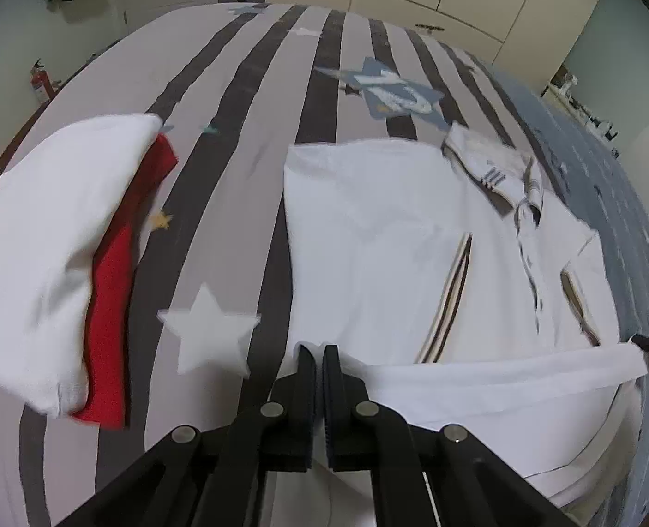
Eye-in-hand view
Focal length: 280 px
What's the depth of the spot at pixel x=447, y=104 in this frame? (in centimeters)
About 36.8 centimeters.

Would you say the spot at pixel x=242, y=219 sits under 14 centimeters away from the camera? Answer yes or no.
No.

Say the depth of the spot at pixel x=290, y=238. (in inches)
About 8.2 inches.

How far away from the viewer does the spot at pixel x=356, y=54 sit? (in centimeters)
About 39.0 centimeters.

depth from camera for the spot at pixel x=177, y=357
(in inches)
About 6.1 inches.

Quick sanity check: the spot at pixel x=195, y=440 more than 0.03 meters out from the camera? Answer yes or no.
Yes.

